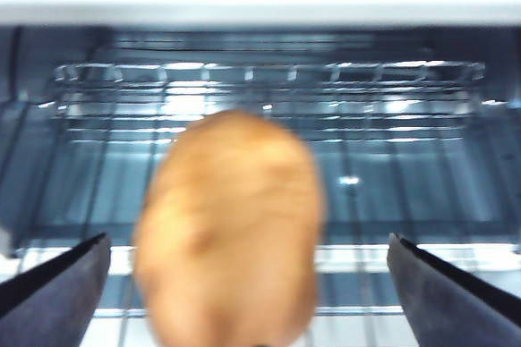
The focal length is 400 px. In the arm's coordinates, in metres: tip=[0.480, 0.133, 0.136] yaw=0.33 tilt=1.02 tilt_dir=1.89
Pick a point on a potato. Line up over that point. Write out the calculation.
Potato: pixel (233, 239)
Where the gripper would land: (256, 247)
Offset right in the image ≈ -0.008 m
Offset up in the image ≈ 0.003 m
Image right, in the arm's axes = (cos(yaw), sin(yaw)) = (cos(0.33), sin(0.33)) = (0.946, 0.324)
Image up, in the arm's axes = (-sin(yaw), cos(yaw)) = (-0.324, 0.946)
Move = offset right × image right + offset up × image up = -0.008 × (0.946, 0.324) + 0.003 × (-0.324, 0.946) = (-0.009, 0.000) m
New position = tip + move = (0.480, 0.133) + (-0.009, 0.000) = (0.471, 0.133) m
Length of the move = √((-0.009)² + 0.000²) = 0.009 m
Already lined up (within 0.02 m)? 0.009 < 0.02, so yes
